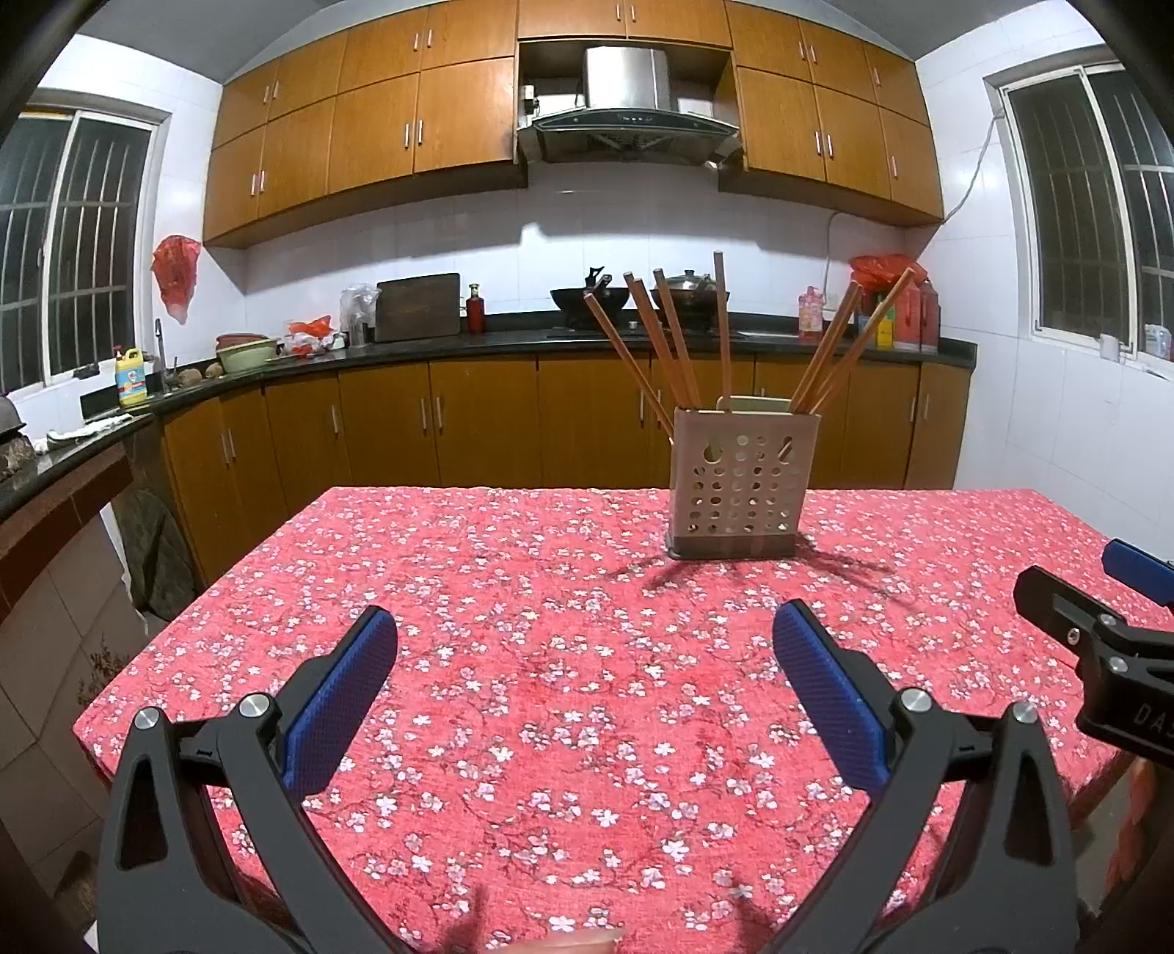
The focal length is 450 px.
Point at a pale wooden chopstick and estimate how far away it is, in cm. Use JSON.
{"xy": [679, 332], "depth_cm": 32.6}
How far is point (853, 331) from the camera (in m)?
1.922
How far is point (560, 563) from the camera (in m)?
0.415
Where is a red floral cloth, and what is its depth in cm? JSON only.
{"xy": [585, 740], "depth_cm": 22.6}
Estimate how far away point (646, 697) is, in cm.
25.8
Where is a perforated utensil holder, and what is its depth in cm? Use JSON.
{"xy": [739, 461], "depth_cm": 38.0}
